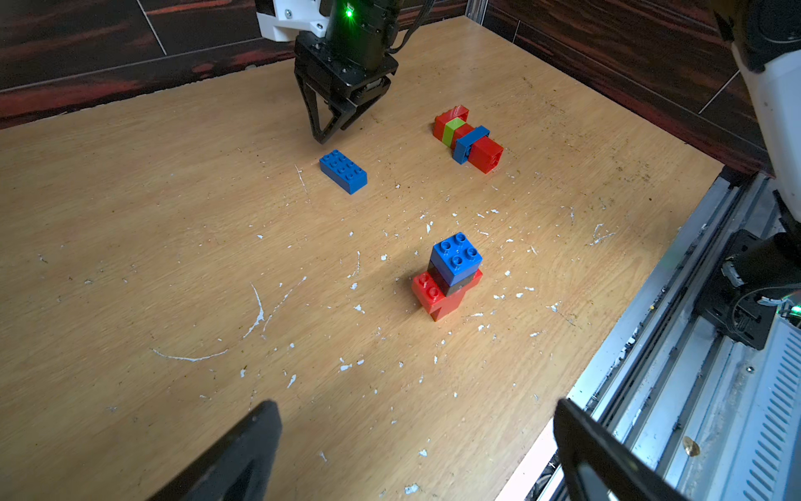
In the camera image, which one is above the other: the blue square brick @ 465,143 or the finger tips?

the blue square brick @ 465,143

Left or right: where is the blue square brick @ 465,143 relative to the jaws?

right

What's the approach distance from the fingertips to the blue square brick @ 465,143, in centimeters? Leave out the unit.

39

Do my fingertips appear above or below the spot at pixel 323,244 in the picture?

below

